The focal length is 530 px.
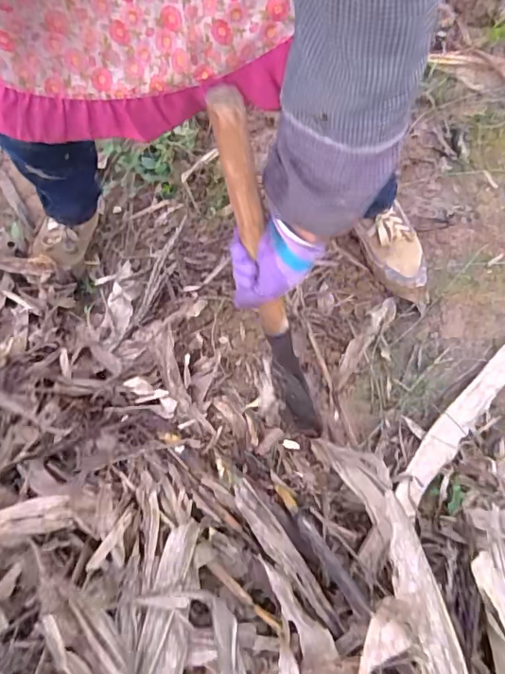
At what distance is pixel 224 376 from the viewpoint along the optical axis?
86.5cm

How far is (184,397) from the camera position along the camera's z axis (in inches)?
33.90

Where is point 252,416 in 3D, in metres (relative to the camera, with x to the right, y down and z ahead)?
(0.001, 0.128, 0.854)

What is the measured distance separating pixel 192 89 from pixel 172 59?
3.8 cm

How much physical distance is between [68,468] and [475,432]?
0.675 m

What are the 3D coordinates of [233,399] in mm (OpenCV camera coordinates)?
(-32, 101, 864)

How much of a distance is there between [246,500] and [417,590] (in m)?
0.246

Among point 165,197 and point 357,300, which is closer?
point 357,300

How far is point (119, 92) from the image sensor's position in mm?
589

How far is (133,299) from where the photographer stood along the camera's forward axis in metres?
0.976

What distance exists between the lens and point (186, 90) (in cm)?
59.1

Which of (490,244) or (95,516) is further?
(490,244)

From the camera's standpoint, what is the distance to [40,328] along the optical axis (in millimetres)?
940

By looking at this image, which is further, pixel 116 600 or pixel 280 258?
pixel 116 600

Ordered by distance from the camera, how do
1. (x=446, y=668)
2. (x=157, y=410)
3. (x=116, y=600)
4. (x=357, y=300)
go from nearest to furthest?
(x=446, y=668), (x=116, y=600), (x=157, y=410), (x=357, y=300)

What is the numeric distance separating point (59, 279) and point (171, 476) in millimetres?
440

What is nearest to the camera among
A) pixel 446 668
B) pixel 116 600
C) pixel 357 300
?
pixel 446 668

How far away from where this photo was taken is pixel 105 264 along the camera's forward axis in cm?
106.4

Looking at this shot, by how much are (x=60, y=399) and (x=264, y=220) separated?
0.529m

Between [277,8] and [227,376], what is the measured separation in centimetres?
52.5

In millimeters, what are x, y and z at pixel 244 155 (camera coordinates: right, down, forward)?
(-7, -153, 447)

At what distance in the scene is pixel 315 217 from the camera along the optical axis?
0.465 metres

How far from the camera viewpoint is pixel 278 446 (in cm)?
84.3
